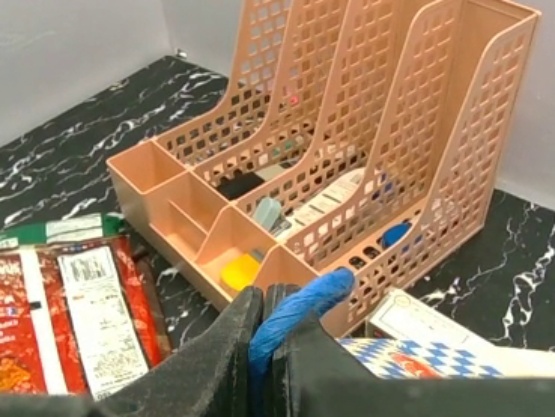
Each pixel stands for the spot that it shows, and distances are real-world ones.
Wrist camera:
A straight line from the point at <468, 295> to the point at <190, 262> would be 30.5 centimeters long.
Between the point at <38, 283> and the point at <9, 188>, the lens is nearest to the point at <38, 283>.
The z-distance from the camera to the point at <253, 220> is 61.0 centimeters.
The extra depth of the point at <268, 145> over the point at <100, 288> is 15.6 centimeters.
